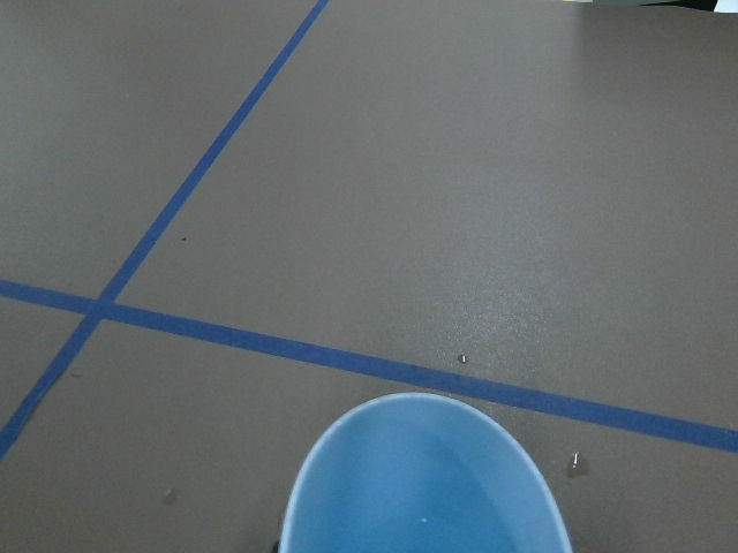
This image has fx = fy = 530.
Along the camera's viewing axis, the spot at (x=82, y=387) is 0.254m out.
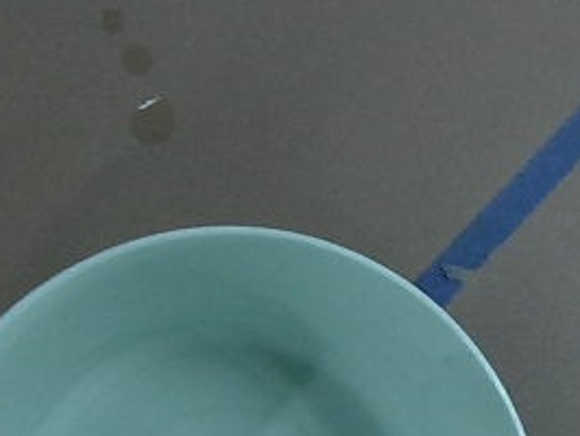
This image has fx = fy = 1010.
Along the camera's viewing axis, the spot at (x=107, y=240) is 0.248m out.
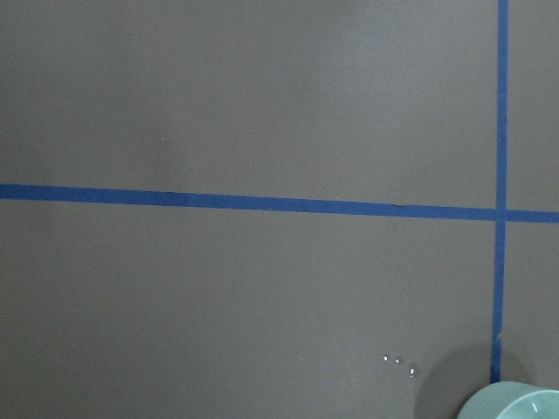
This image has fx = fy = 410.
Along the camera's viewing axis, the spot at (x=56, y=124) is 0.277m out.
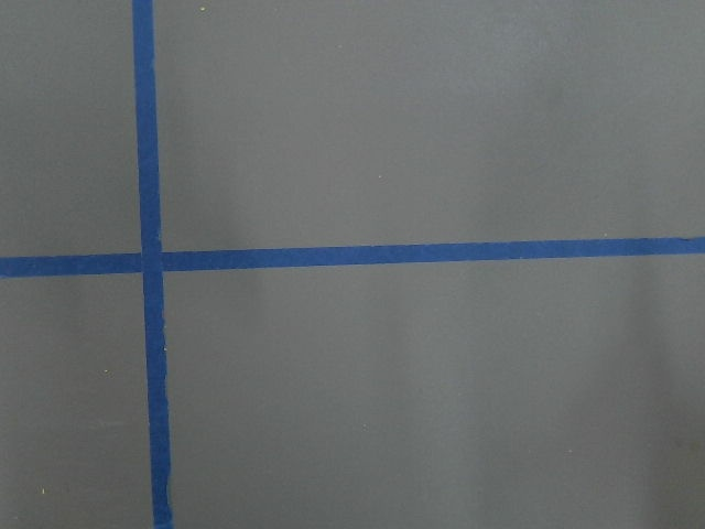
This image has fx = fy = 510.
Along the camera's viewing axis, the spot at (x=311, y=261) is 0.277m out.
